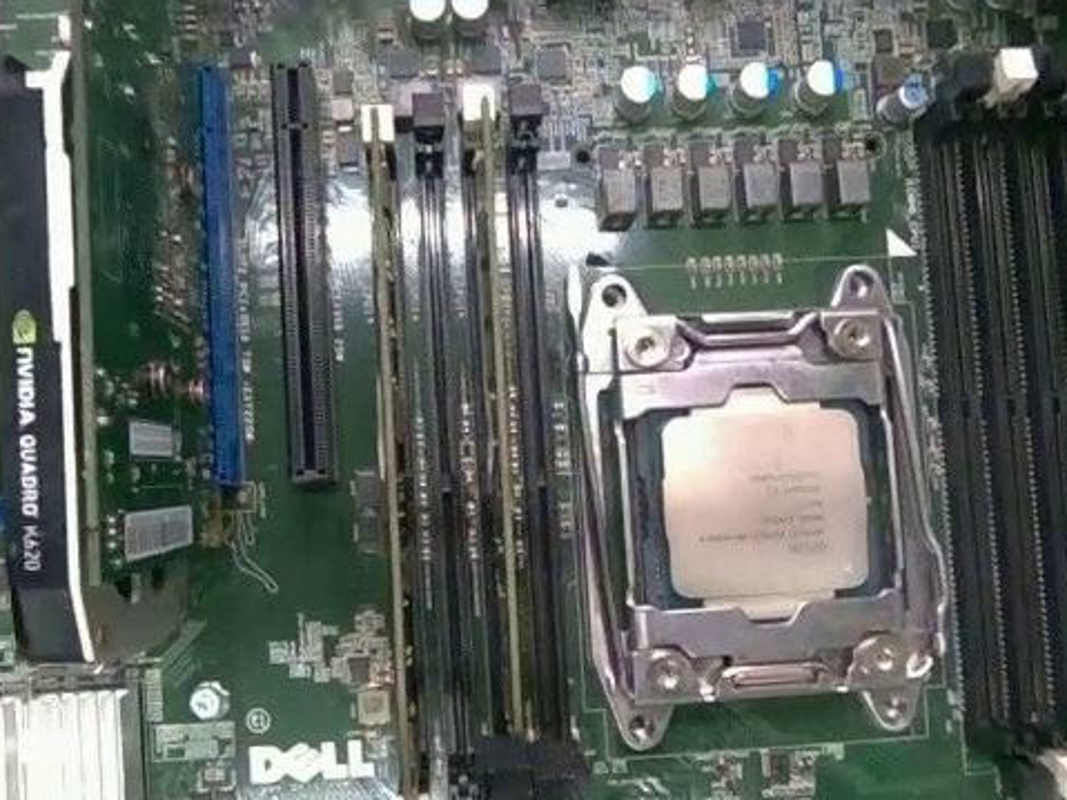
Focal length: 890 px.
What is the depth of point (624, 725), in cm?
19.0
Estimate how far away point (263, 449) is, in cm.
19.3
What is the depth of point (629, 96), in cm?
19.0
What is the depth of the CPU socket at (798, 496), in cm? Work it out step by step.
Physical span ≈ 7.6 cm
Endpoints: (580, 512), (927, 487)
Span in pixels = √((927 - 580)² + (512 - 487)²) = 348 px
Distance from the camera = focal length × physical span / span in pixels = 890 × 7.6 / 348 = 19.4 cm
